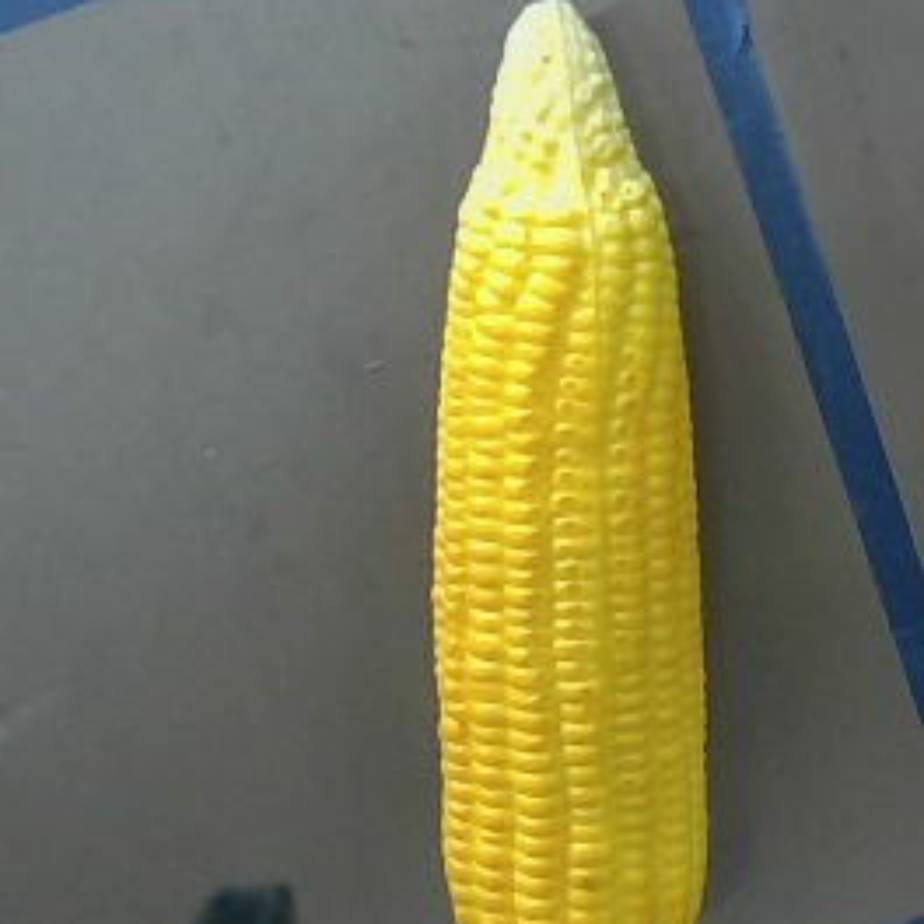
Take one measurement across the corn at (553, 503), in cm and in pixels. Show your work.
Real span ≈ 4.6 cm
Opposite edges: (439, 506), (694, 501)
Apparent span = √((694 − 439)² + (506 − 501)²) = 255 px
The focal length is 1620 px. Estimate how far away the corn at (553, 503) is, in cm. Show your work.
Depth = focal length × real span ÷ apparent span = 1620 × 4.6 ÷ 255 = 29.2 cm
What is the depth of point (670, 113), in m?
0.312
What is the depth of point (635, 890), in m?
0.294
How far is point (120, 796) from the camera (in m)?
0.344
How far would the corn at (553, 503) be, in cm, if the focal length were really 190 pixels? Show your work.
Depth = focal length × real span ÷ apparent span = 190 × 4.6 ÷ 255 = 3.4 cm
